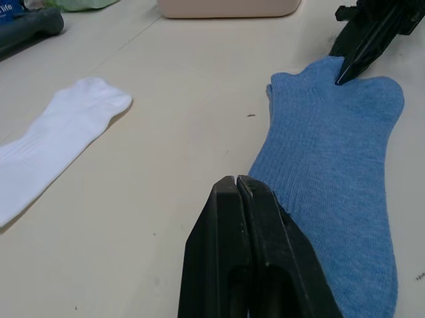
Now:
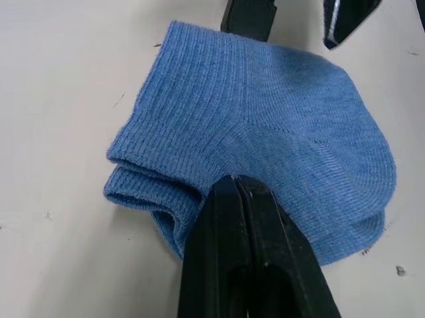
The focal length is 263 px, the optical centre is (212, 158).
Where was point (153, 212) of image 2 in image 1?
hidden
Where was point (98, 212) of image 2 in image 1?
hidden
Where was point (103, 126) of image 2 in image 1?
hidden
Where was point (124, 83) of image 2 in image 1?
[237, 154]
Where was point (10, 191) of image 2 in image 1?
[173, 222]
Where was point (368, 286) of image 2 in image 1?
out of view
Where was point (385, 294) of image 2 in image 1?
out of view
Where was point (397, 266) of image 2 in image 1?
out of view
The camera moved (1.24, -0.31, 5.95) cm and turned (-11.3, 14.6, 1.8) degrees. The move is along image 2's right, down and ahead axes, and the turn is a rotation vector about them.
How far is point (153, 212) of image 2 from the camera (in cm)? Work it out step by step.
Same point in image 1: hidden, so can't triangulate
Depth ~ 8.7 cm
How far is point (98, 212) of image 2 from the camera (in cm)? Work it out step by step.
Same point in image 1: hidden, so can't triangulate
Depth ~ 9.6 cm
